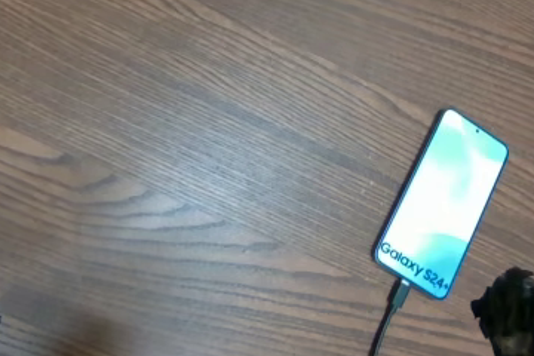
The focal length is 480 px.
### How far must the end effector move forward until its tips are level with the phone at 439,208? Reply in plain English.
Approximately 277 mm.

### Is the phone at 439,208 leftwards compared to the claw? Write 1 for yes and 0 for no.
0

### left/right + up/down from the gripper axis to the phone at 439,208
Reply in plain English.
The gripper should go 188 mm to the right and 175 mm down.

